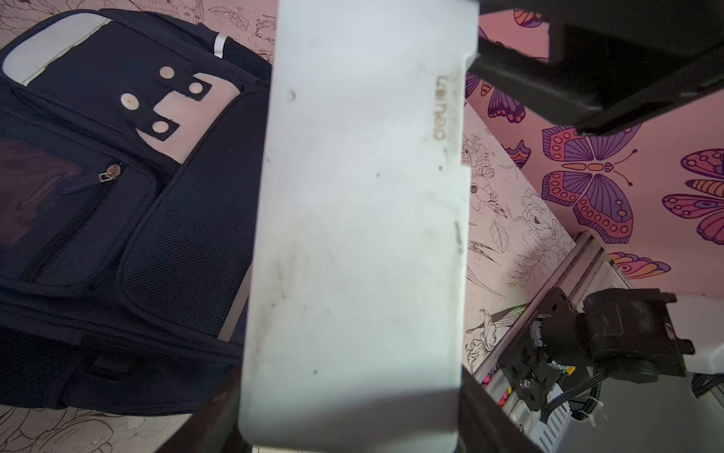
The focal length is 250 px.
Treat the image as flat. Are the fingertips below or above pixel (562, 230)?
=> Below.
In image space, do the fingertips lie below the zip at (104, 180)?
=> Yes.
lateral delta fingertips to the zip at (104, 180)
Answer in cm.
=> Left 21.6 cm.
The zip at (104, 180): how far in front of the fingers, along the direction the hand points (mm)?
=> 160 mm.
